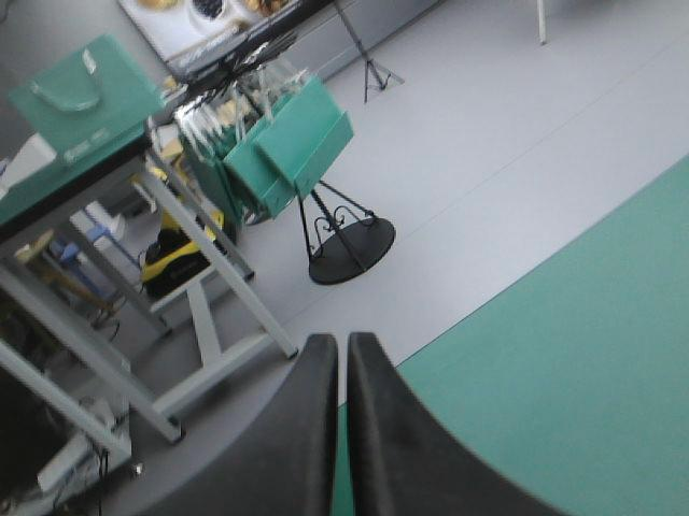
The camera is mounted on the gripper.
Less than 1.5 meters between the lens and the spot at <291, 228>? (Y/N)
N

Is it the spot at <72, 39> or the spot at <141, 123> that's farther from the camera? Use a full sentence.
Of the spot at <72, 39> and the spot at <141, 123>, the one sitting further away is the spot at <72, 39>.

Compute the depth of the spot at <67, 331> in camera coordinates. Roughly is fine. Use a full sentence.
From the lens, the spot at <67, 331> is about 1.9 meters away.

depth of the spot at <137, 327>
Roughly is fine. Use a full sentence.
The camera is separated from the spot at <137, 327> by 3.5 meters.

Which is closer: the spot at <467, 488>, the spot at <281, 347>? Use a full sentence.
Comparing the spot at <467, 488> and the spot at <281, 347>, the smaller distance from the camera belongs to the spot at <467, 488>.

